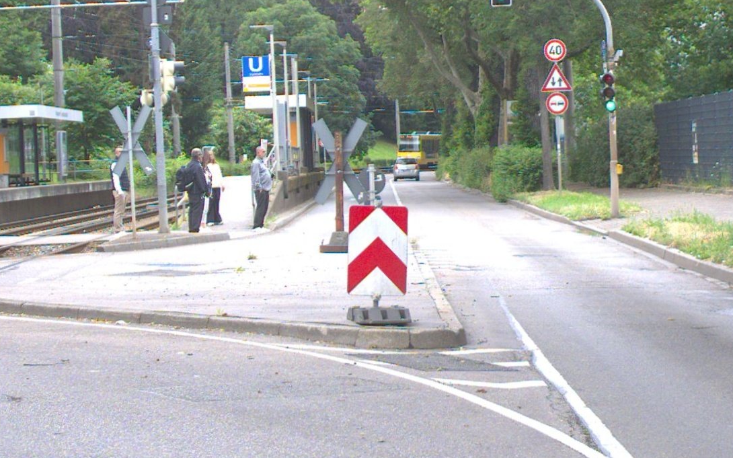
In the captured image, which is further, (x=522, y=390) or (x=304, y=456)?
(x=522, y=390)

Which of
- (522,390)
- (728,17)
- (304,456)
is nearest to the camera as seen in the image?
(304,456)

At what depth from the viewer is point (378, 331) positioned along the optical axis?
18.7 meters

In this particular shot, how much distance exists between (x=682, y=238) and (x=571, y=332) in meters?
15.3

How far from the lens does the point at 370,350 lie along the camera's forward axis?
18777mm

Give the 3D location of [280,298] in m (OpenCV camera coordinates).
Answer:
(-0.86, 0.69, 23.21)

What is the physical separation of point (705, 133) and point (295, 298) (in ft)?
146

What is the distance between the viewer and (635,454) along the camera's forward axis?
12262 millimetres

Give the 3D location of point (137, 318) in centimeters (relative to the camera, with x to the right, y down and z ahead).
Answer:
(-209, 81, 2110)

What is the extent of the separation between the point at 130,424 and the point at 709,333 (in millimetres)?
8229

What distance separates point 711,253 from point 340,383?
56.0ft

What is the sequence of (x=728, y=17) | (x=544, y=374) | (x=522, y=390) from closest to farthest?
1. (x=522, y=390)
2. (x=544, y=374)
3. (x=728, y=17)

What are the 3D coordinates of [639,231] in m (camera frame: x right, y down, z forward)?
(4.77, 0.04, 40.25)

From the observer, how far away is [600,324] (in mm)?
21215

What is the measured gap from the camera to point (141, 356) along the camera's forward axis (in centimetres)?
1771

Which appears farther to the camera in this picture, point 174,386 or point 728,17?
point 728,17

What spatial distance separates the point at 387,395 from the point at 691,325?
673 centimetres

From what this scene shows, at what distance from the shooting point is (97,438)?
41.2 feet

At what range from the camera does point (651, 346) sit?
62.1 ft

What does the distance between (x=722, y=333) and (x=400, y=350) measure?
3.33m

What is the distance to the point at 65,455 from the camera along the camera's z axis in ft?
39.1

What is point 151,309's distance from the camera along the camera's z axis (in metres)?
21.1

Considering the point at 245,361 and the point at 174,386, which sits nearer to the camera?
the point at 174,386
